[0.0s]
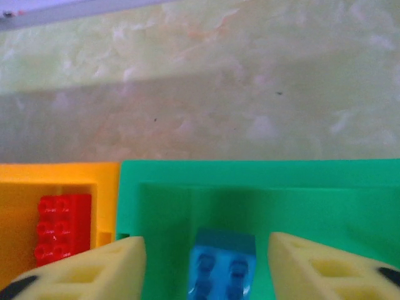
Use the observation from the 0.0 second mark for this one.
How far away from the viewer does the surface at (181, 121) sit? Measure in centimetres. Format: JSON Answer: {"answer_cm": 19.1}
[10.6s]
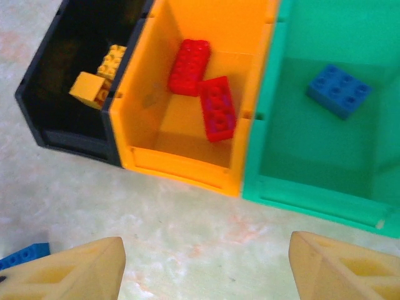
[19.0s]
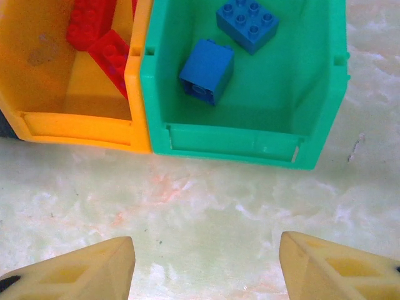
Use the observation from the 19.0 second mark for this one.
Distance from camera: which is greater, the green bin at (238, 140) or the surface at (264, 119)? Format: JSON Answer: {"answer": "surface at (264, 119)"}
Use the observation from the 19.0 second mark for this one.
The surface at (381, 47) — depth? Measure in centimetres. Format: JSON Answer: {"answer_cm": 21.4}
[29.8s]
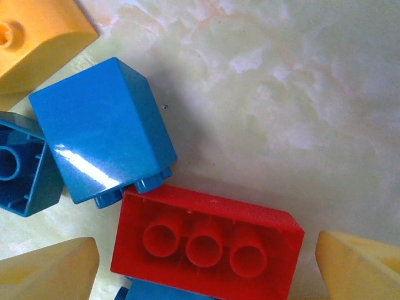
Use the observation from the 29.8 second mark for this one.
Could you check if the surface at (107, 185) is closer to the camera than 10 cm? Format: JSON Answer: {"answer": true}
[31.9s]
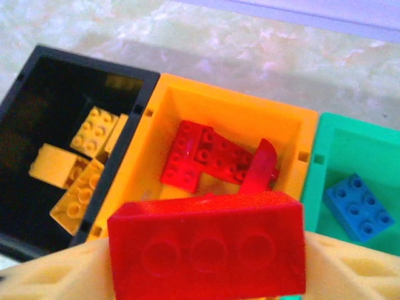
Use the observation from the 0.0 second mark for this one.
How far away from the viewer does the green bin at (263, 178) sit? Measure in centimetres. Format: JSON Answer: {"answer_cm": 9.3}
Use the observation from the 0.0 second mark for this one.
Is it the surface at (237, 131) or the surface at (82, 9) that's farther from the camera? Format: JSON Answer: {"answer": "surface at (82, 9)"}
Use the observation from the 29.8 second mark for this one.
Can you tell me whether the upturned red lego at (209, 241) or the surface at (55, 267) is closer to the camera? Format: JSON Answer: {"answer": "surface at (55, 267)"}
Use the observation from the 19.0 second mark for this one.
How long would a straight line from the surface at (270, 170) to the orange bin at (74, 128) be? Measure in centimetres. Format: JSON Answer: {"answer_cm": 16.4}
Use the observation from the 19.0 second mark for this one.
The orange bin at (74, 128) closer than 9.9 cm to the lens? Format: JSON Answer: {"answer": false}
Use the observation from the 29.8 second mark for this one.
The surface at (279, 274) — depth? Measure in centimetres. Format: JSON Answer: {"answer_cm": 8.7}
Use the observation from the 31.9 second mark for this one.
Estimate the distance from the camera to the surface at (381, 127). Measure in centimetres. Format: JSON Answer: {"answer_cm": 15.8}
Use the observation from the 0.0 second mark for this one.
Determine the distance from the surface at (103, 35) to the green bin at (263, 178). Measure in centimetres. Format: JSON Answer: {"answer_cm": 21.1}
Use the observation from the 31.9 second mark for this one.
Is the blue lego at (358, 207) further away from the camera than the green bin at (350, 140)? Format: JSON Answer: {"answer": true}
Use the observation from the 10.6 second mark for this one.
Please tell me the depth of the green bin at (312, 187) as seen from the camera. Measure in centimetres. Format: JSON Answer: {"answer_cm": 18.6}
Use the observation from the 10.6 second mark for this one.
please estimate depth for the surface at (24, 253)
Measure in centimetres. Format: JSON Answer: {"answer_cm": 25.6}
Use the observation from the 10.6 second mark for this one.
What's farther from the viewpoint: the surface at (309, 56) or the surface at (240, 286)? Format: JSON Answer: {"answer": "surface at (309, 56)"}
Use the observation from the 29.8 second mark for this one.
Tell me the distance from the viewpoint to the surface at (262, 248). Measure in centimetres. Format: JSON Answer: {"answer_cm": 8.4}
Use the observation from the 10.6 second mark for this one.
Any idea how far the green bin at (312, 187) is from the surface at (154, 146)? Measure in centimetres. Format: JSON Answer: {"answer_cm": 16.8}
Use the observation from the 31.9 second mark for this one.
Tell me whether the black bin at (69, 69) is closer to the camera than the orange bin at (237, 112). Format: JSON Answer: {"answer": false}
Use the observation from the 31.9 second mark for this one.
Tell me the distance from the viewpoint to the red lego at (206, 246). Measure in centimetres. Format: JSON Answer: {"answer_cm": 6.8}
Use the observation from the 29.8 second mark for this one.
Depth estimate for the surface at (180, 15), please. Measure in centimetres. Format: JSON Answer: {"answer_cm": 10.1}
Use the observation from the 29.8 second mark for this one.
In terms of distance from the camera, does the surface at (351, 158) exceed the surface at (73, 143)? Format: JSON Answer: {"answer": true}
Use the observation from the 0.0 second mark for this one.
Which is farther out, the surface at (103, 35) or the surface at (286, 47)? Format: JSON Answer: {"answer": "surface at (103, 35)"}
